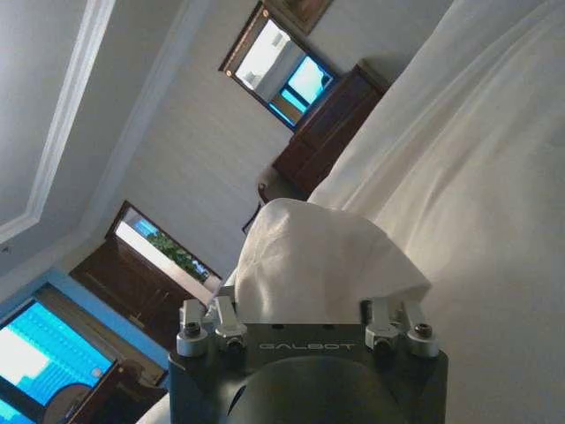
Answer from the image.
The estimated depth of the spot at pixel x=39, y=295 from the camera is 4.34 m.
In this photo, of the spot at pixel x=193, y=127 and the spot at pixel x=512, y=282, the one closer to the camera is the spot at pixel x=512, y=282.
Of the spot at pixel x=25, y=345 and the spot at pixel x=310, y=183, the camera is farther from the spot at pixel x=25, y=345.
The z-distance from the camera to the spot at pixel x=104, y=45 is 2.70 m.
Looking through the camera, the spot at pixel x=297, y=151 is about 3.10 m away.
